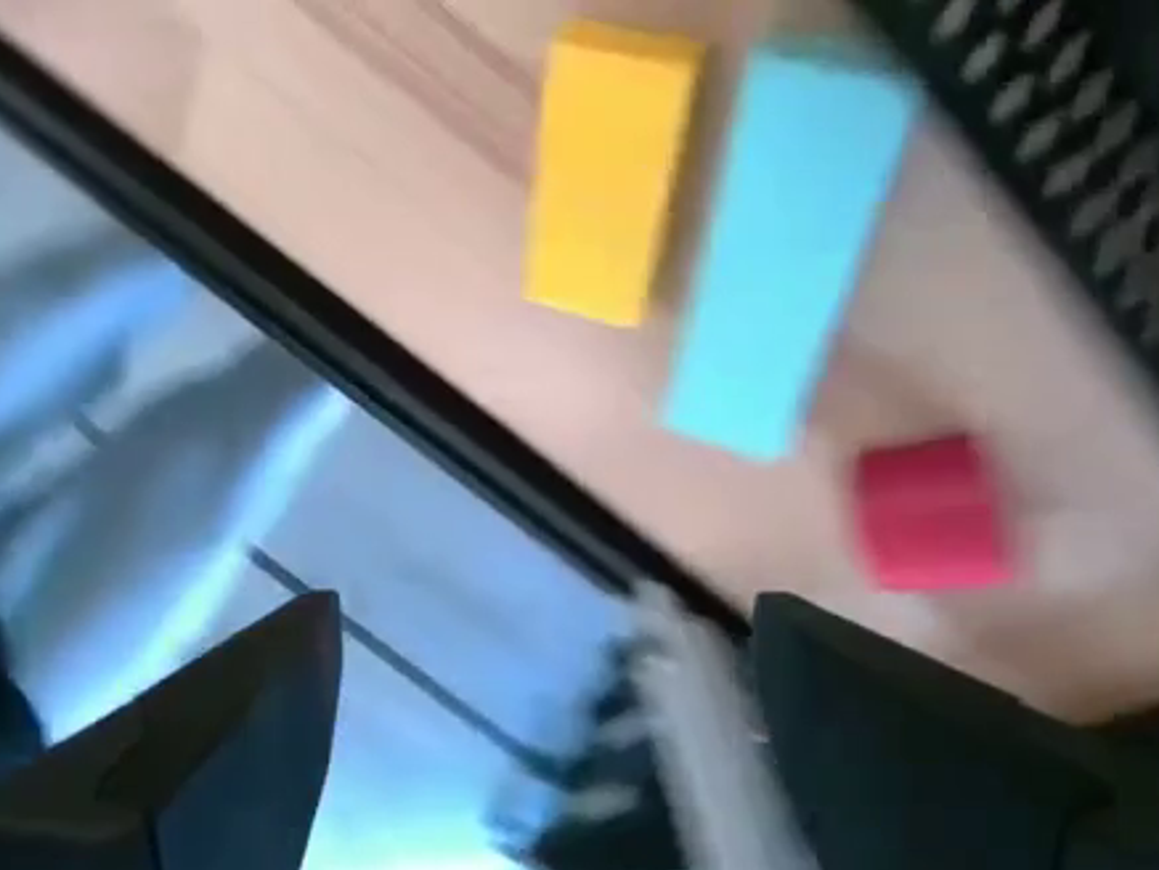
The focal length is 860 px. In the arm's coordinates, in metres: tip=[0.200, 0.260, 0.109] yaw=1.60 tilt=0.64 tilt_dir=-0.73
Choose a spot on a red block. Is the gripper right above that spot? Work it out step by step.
Red block: at (932, 510)
Going straight down, the gripper lands at: (761, 233)
Offset right in the picture: about 0.052 m
Offset up in the picture: about -0.053 m
Picture right, in the arm's axes = (cos(yaw), sin(yaw)) = (cos(1.60), sin(1.60)) = (-0.029, 1.000)
Picture up, in the arm's axes = (-sin(yaw), cos(yaw)) = (-1.000, -0.029)
Move = offset right * picture right + offset up * picture up = 0.052 * (-0.029, 1.000) + (-0.053) * (-1.000, -0.029) = (0.051, 0.054) m
Goal = tip + move = (0.200, 0.260) + (0.051, 0.054) = (0.251, 0.314) m
Length of the move = sqrt(0.051^2 + 0.054^2) = 0.074 m
Lined up (within 0.02 m)? 0.074 >= 0.02, so no
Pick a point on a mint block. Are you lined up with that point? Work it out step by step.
Mint block: at (781, 253)
Going straight down, the gripper lands at: (761, 233)
Offset right in the picture: about 0.005 m
Offset up in the picture: about -0.003 m
Picture right, in the arm's axes = (cos(yaw), sin(yaw)) = (cos(1.60), sin(1.60)) = (-0.029, 1.000)
Picture up, in the arm's axes = (-sin(yaw), cos(yaw)) = (-1.000, -0.029)
Move = offset right * picture right + offset up * picture up = 0.005 * (-0.029, 1.000) + (-0.003) * (-1.000, -0.029) = (0.003, 0.005) m
Goal = tip + move = (0.200, 0.260) + (0.003, 0.005) = (0.203, 0.265) m
Length of the move = sqrt(0.003^2 + 0.005^2) = 0.006 m
Lined up (within 0.02 m)? 0.006 < 0.02, so yes
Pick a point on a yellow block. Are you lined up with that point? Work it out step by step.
Yellow block: at (616, 173)
Going straight down, the gripper lands at: (761, 233)
Offset right in the picture: about -0.032 m
Offset up in the picture: about 0.006 m
Picture right, in the arm's axes = (cos(yaw), sin(yaw)) = (cos(1.60), sin(1.60)) = (-0.029, 1.000)
Picture up, in the arm's axes = (-sin(yaw), cos(yaw)) = (-1.000, -0.029)
Move = offset right * picture right + offset up * picture up = -0.032 * (-0.029, 1.000) + 0.006 * (-1.000, -0.029) = (-0.005, -0.032) m
Goal = tip + move = (0.200, 0.260) + (-0.005, -0.032) = (0.195, 0.228) m
Length of the move = sqrt((-0.005)^2 + (-0.032)^2) = 0.032 m
Lined up (within 0.02 m)? 0.032 >= 0.02, so no
